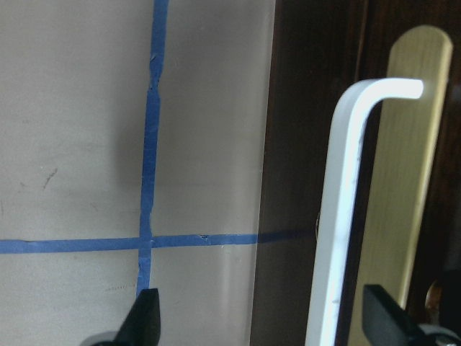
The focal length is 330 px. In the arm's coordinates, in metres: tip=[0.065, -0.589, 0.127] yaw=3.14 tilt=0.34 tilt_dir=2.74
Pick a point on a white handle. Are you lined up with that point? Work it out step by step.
White handle: pixel (346, 217)
Going straight down, the gripper lands at: (198, 206)
Gap right in the picture ~ 0.030 m
Gap up in the picture ~ 0.043 m (measured parallel to the ground, though from here the point appears below the landing spot)
Picture right, in the arm's axes = (cos(yaw), sin(yaw)) = (cos(3.14), sin(3.14)) = (-1.000, 0.002)
Picture up, in the arm's axes = (-sin(yaw), cos(yaw)) = (-0.002, -1.000)
Move = gap right * picture right + gap up * picture up = 0.030 * (-1.000, 0.002) + 0.043 * (-0.002, -1.000) = (-0.030, -0.043) m
Target = tip + move = (0.065, -0.589) + (-0.030, -0.043) = (0.035, -0.632) m
Distance to move = sqrt((-0.030)**2 + (-0.043)**2) = 0.052 m
Lined up (within 0.02 m)? 0.052 >= 0.02, so no
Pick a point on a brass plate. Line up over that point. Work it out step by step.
Brass plate: pixel (407, 181)
Going straight down, the gripper lands at: (198, 206)
Gap right in the picture ~ 0.052 m
Gap up in the picture ~ 0.059 m
Picture right, in the arm's axes = (cos(yaw), sin(yaw)) = (cos(3.14), sin(3.14)) = (-1.000, 0.002)
Picture up, in the arm's axes = (-sin(yaw), cos(yaw)) = (-0.002, -1.000)
Move = gap right * picture right + gap up * picture up = 0.052 * (-1.000, 0.002) + 0.059 * (-0.002, -1.000) = (-0.052, -0.059) m
Target = tip + move = (0.065, -0.589) + (-0.052, -0.059) = (0.013, -0.648) m
Distance to move = sqrt((-0.052)**2 + (-0.059)**2) = 0.079 m
Lined up to begin with (within 0.02 m)? 0.079 >= 0.02, so no
